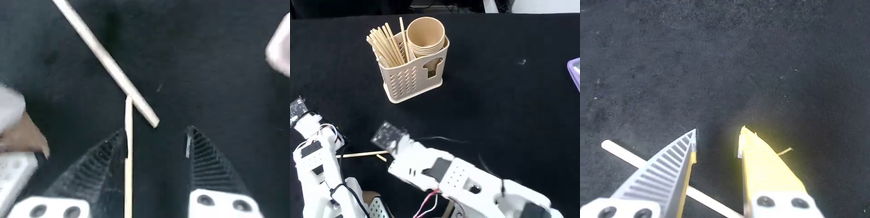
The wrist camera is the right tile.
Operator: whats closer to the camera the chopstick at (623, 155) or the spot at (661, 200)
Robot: Going with the spot at (661, 200).
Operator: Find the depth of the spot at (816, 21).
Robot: 16cm, roughly.
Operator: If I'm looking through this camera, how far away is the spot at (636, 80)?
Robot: 15cm.
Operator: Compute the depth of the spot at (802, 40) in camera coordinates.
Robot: It's 16cm away.
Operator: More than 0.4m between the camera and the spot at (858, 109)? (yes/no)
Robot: no
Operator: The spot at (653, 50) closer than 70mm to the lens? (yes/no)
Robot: no
